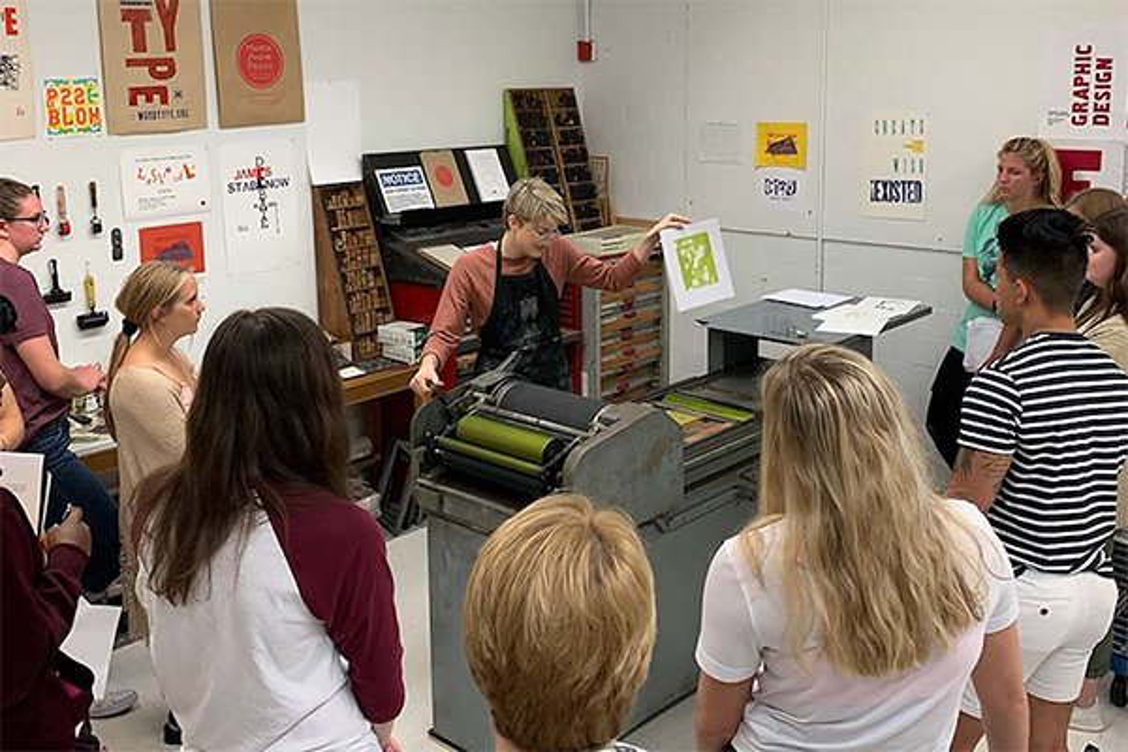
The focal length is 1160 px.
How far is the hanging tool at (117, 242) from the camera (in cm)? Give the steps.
Edge pixels: (115, 227), (118, 261)
Physical size parallel to the image plane ≈ 13.6 cm
Size in pixels = √((118 - 115)² + (261 - 227)²) = 34 px
Distance from the camera = focal length · physical size / size in pixels = 1160 · 13.6 / 34 = 464.0 cm
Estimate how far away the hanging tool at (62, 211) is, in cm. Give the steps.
Edge pixels: (57, 185), (65, 237)
Physical size parallel to the image plane ≈ 20.0 cm
Size in pixels = √((65 - 57)² + (237 - 185)²) = 53 px
Distance from the camera = focal length · physical size / size in pixels = 1160 · 20.0 / 53 = 437.7 cm
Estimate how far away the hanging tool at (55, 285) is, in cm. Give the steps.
Edge pixels: (54, 258), (54, 305)
Physical size parallel to the image plane ≈ 17.6 cm
Size in pixels = 305 - 258 = 47 px
Distance from the camera = focal length · physical size / size in pixels = 1160 · 17.6 / 47 = 434.4 cm
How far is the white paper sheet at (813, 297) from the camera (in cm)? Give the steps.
Edge pixels: (762, 297), (852, 298)
Physical size parallel to the image plane ≈ 33.7 cm
Size in pixels = √((852 - 762)² + (298 - 297)²) = 90 px
Distance from the camera = focal length · physical size / size in pixels = 1160 · 33.7 / 90 = 434.4 cm
